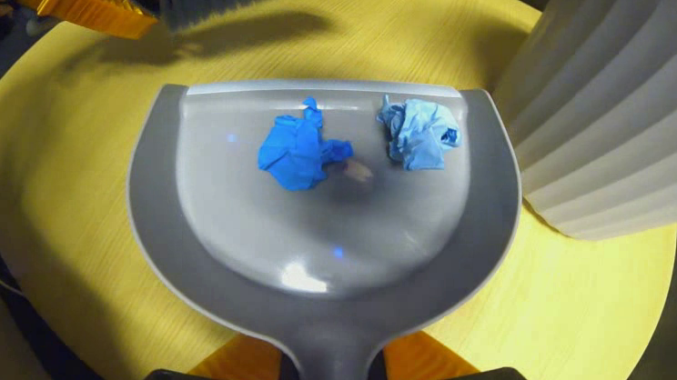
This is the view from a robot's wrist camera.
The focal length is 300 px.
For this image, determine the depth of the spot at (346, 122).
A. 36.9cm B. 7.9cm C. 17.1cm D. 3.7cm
C

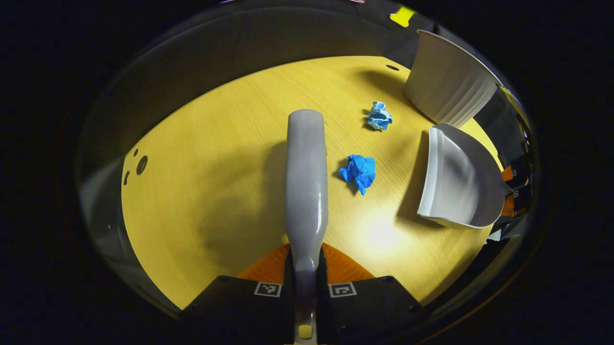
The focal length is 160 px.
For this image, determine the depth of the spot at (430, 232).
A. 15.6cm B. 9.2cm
A

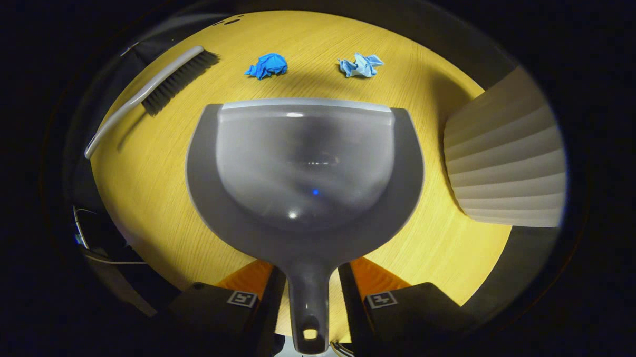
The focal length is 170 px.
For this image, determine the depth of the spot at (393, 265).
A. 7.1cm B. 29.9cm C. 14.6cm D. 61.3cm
C

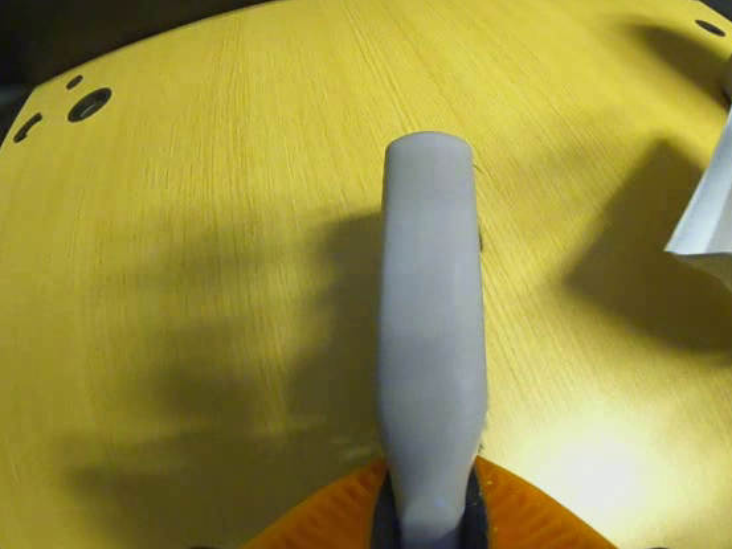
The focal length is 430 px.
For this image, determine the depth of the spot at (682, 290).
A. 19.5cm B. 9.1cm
A

